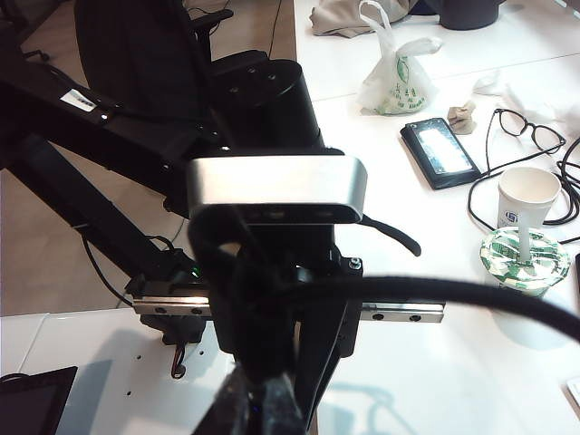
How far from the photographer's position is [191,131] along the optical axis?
1.075 ft

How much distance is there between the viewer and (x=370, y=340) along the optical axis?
54.0 centimetres

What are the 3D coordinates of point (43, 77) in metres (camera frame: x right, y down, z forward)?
(-0.204, -0.113, 0.336)

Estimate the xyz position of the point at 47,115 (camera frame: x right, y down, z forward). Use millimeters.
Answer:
(-200, -81, 334)

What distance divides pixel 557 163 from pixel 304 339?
2.206 ft

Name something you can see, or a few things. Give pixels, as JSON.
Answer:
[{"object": "thick black cable", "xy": [435, 294]}]

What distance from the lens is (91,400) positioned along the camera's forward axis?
55.3 centimetres

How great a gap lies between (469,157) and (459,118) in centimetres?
10.6

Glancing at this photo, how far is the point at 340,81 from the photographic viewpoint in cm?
102.4

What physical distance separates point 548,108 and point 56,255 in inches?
78.32

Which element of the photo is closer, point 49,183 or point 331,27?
point 49,183

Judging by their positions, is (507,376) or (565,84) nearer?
(507,376)

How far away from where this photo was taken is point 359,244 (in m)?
0.655

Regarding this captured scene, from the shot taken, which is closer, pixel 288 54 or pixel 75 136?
pixel 75 136

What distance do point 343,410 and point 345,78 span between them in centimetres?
78.8

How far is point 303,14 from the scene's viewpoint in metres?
1.366

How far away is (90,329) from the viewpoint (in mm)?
633

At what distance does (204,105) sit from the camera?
1.506m
